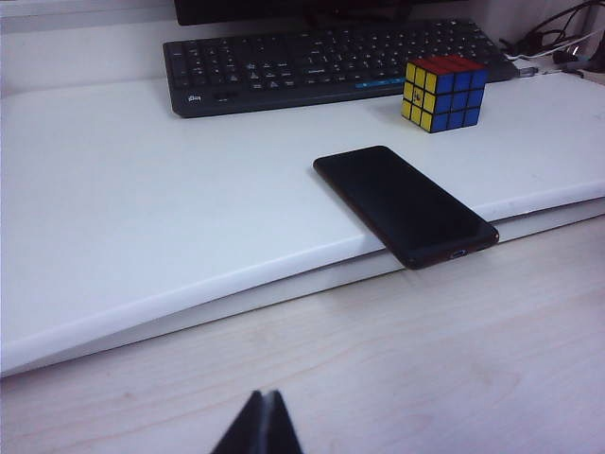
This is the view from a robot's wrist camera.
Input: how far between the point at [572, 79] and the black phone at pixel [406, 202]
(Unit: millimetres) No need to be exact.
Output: 407 millimeters
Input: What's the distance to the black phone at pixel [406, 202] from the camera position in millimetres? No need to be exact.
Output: 316 millimeters
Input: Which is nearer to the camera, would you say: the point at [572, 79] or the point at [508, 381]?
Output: the point at [508, 381]
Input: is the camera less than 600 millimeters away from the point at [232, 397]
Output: yes
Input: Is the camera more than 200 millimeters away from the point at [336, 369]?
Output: yes
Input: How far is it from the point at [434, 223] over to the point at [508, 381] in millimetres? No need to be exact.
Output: 110 millimeters
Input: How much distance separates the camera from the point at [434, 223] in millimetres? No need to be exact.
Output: 295 millimeters
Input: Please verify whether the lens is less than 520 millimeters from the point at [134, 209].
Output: yes
